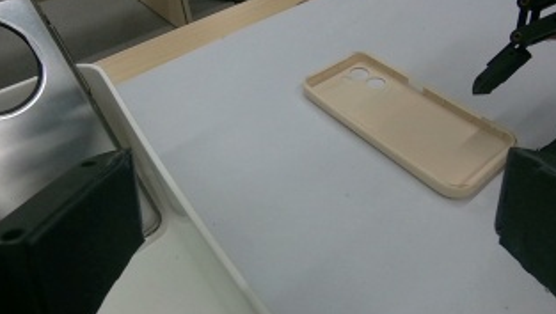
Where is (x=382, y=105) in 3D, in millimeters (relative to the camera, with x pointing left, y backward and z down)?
(-90, -327, -45)

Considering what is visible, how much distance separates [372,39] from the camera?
40.4 centimetres

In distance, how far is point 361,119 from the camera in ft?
1.036

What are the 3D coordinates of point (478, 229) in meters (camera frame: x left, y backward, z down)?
(-0.126, -0.241, 0.046)

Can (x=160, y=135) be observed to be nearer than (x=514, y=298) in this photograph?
No

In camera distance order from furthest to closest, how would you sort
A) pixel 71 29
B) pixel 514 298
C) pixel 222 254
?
pixel 71 29, pixel 514 298, pixel 222 254

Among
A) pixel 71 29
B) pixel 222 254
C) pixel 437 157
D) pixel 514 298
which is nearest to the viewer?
pixel 222 254

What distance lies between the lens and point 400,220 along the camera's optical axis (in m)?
0.250

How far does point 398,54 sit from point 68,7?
2242mm

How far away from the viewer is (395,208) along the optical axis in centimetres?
25.6

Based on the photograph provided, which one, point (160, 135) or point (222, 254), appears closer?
point (222, 254)

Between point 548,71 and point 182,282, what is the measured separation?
1.187ft

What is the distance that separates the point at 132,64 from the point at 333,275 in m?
0.341

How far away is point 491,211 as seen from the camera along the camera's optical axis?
249 mm

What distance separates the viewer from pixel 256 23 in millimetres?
446

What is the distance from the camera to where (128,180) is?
8.9cm

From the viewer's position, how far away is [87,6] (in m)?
2.081

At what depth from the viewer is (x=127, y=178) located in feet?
0.292

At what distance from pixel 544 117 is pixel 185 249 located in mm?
295

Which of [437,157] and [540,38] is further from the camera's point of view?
[437,157]

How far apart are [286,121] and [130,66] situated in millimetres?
223

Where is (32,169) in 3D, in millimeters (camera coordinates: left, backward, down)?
(138, -220, 7)

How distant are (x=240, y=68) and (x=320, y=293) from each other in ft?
0.788
